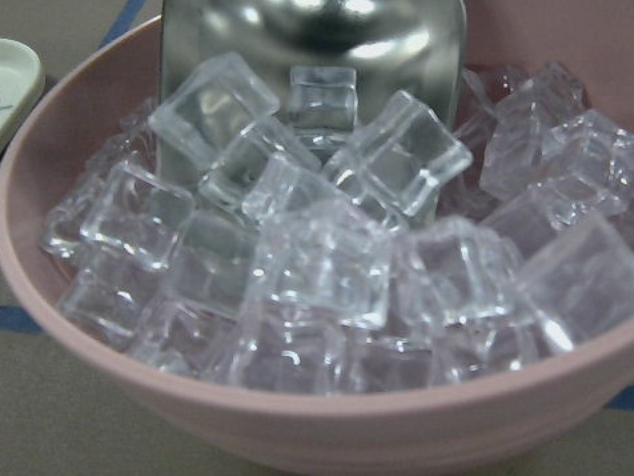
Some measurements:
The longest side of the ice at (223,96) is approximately 3.3 centimetres.
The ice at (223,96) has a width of 2.2 centimetres.
